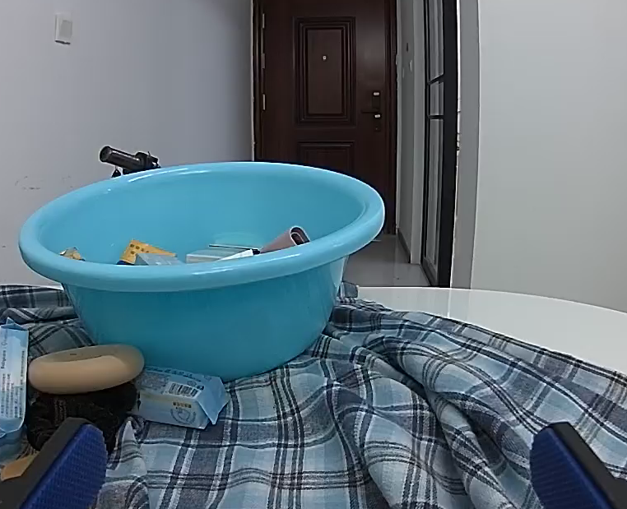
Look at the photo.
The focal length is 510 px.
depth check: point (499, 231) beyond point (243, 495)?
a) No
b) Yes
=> b
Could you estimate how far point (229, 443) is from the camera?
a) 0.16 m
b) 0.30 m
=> b
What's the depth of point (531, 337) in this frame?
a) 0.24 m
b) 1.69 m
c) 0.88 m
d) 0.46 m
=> d
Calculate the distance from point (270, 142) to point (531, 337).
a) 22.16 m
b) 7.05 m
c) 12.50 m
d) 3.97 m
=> d
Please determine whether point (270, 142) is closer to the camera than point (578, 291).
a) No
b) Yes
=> a
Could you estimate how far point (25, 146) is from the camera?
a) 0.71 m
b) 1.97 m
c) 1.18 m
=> c
